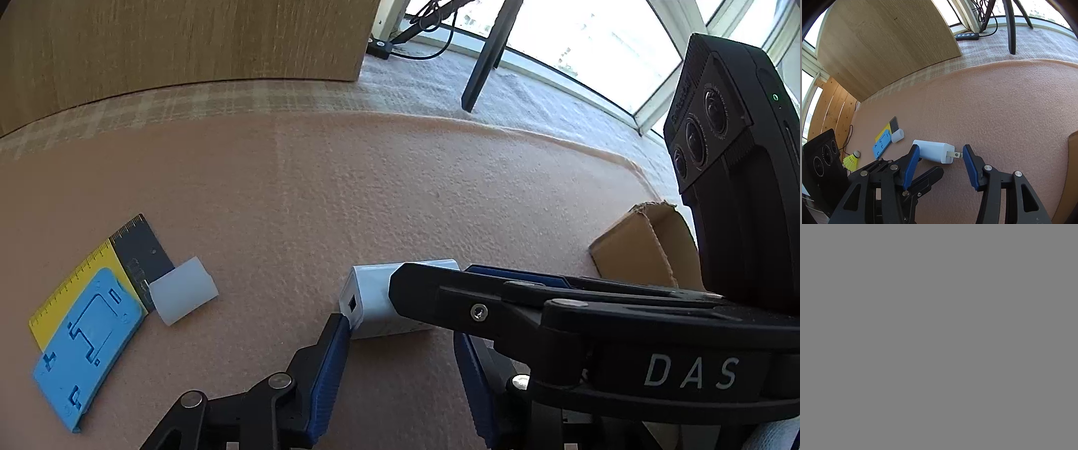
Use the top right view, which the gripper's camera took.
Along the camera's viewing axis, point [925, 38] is eighteen centimetres out.
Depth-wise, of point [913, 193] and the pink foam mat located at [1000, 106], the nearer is point [913, 193].
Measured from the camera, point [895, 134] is nineteen centimetres away.
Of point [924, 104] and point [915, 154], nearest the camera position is point [915, 154].
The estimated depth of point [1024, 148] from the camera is ten centimetres.
